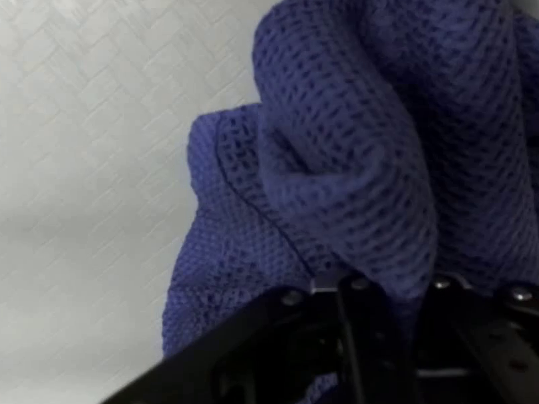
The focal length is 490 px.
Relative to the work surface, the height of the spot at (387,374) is 121 millimeters.
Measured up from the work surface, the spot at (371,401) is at 128 millimeters.
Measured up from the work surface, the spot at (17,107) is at 0 millimeters.
